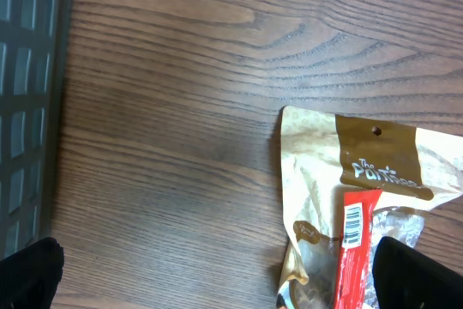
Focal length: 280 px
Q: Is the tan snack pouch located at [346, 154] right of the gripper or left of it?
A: right
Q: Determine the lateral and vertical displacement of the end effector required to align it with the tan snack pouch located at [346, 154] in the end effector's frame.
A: 10.5 cm right, then 2.1 cm down
